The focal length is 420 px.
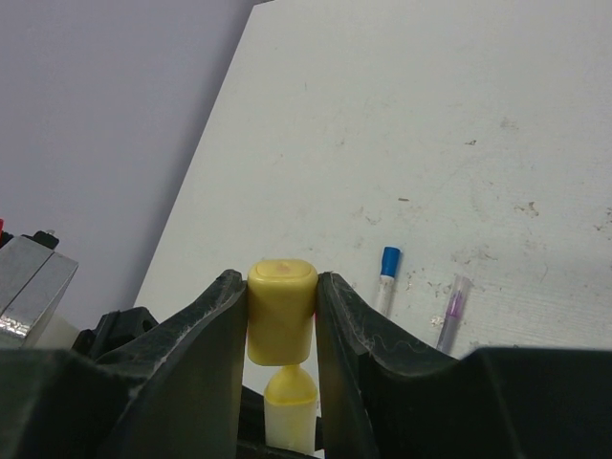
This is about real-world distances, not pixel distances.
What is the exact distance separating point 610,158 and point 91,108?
24.47 inches

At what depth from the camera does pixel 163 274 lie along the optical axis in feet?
2.10

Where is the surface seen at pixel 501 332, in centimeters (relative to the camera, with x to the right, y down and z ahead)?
(17.3, 9.1, 37.2)

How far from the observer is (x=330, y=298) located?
0.11 metres

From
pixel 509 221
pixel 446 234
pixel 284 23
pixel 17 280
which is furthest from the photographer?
pixel 284 23

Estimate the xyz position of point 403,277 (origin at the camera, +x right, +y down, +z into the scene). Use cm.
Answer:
(10.1, 5.0, 43.7)

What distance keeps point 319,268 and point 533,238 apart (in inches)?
8.79

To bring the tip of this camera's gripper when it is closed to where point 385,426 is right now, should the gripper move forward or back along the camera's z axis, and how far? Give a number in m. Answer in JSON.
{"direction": "back", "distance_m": 0.095}

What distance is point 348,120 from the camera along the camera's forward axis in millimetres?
551

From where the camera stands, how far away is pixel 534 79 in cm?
43.7

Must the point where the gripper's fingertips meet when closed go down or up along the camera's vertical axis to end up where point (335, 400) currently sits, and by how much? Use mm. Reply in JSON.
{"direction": "down", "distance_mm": 18}

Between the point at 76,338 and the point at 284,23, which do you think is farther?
the point at 284,23

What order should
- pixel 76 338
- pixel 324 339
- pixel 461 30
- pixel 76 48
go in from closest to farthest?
1. pixel 324 339
2. pixel 76 338
3. pixel 461 30
4. pixel 76 48

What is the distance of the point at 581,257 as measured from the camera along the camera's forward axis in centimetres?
36.0

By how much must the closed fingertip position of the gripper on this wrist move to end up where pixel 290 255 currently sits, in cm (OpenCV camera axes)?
(-1.2, 1.6, 38.7)

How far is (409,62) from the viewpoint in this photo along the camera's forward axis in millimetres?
531

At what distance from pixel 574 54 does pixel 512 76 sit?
2.26 inches

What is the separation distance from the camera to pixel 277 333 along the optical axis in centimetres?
14.2

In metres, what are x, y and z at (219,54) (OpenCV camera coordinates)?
(-0.158, -0.319, 0.750)

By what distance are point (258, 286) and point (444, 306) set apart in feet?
1.03

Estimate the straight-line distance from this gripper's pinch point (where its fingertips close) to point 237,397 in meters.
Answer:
0.05

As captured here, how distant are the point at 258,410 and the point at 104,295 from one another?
1.709ft

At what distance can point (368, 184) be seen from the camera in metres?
0.50

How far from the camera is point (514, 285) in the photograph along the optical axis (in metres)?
0.38

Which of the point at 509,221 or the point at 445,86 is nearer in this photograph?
the point at 509,221

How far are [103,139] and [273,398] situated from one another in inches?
21.71
